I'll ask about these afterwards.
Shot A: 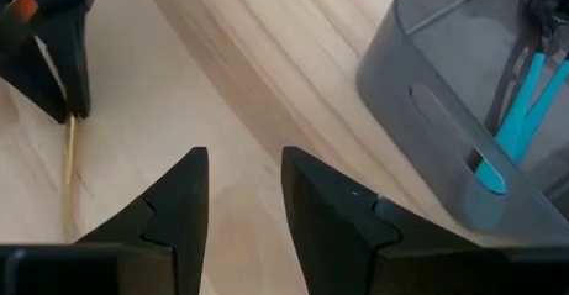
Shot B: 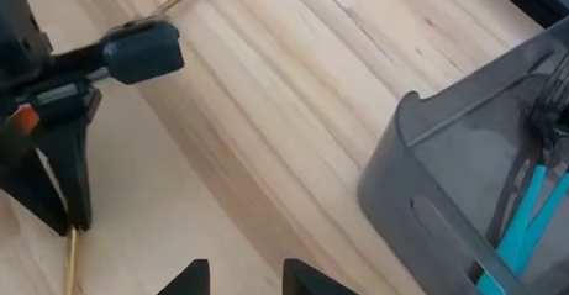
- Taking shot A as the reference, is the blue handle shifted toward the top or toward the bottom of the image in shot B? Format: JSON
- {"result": "toward the bottom"}
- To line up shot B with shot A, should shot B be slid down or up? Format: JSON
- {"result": "up"}
